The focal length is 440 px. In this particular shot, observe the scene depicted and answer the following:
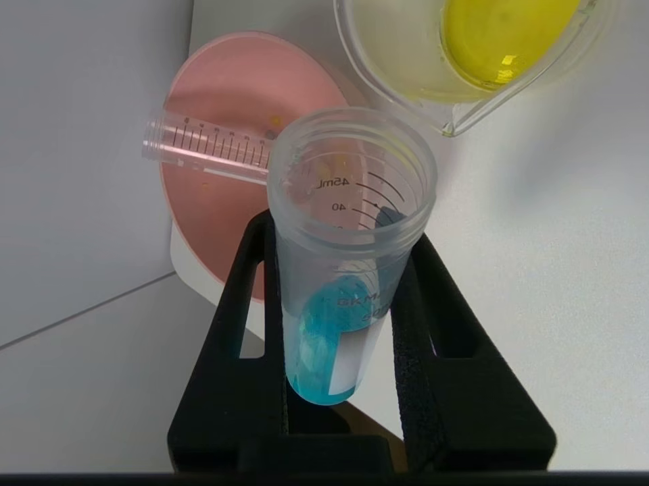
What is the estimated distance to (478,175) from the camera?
25.1 cm

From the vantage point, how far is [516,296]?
25.9 cm

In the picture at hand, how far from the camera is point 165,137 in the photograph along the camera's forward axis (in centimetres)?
24.1

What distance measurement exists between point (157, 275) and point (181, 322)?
0.306 ft

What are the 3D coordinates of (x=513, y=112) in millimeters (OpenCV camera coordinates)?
(98, -68, 232)

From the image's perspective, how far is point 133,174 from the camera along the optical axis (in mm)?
340

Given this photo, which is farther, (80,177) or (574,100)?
(80,177)

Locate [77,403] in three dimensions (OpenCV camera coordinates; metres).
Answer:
(-0.234, 0.153, 0.397)

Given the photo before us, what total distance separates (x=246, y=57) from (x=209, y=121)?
58 mm

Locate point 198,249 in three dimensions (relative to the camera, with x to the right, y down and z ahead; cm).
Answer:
(-8.2, 0.4, 27.9)

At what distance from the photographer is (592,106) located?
0.213 metres

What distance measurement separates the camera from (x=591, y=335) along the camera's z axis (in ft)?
0.800

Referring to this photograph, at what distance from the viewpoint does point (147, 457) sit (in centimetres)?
55.8

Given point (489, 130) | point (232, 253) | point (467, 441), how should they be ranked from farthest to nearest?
point (232, 253)
point (489, 130)
point (467, 441)

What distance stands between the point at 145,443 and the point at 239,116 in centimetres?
45.5

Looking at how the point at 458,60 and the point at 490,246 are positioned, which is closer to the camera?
the point at 458,60

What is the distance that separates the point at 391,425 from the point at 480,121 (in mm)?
233

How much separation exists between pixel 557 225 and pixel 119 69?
0.951ft

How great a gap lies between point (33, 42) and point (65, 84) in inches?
1.18

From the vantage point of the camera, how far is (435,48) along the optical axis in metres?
0.239

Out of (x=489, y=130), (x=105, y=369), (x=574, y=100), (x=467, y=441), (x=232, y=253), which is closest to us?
(x=467, y=441)

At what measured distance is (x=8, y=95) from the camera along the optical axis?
23.6 centimetres

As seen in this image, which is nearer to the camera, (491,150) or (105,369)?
(491,150)
